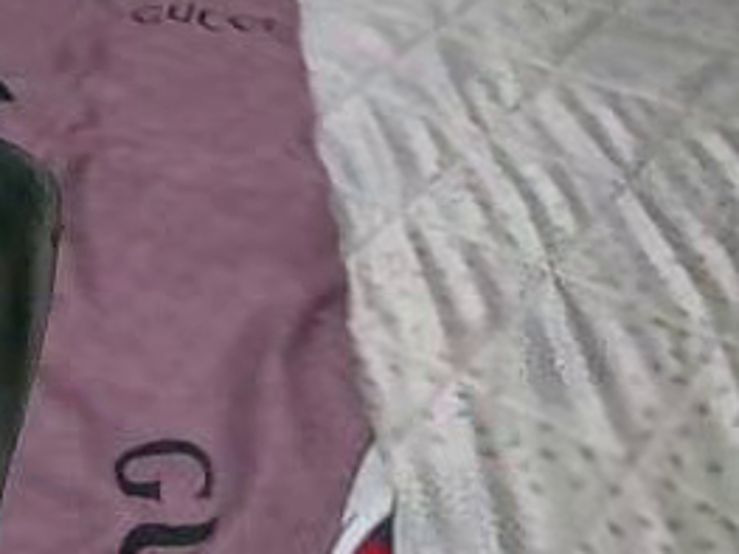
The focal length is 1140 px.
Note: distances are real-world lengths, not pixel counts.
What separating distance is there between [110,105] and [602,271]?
320 mm

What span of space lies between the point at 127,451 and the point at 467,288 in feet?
0.701

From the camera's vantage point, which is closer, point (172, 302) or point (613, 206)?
point (172, 302)

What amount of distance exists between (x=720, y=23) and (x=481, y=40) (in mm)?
186

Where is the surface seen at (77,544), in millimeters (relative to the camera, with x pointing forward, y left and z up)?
(486, 121, -110)

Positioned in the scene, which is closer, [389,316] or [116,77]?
[389,316]

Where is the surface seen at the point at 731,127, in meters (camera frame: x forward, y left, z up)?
(0.756, -0.241, 0.100)

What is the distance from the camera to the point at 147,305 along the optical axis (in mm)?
589

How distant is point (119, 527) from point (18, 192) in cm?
42.4

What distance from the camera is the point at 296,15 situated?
2.685 ft

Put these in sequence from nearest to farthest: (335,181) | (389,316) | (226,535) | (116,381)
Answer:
(226,535) < (116,381) < (389,316) < (335,181)

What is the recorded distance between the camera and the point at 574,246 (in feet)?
2.190

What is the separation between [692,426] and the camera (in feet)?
1.895

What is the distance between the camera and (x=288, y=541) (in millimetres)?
485

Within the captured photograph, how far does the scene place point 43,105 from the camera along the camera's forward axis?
2.354ft

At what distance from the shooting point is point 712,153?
0.736 metres

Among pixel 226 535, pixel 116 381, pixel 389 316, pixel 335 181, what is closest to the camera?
pixel 226 535

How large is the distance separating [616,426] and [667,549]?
6.9cm

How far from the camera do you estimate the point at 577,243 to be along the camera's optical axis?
26.36 inches

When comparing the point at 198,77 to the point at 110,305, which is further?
the point at 198,77

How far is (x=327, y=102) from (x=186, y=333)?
243 millimetres

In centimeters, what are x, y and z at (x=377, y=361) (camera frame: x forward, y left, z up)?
(60.0, -0.4, -4.2)

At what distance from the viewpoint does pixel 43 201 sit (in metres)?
0.096
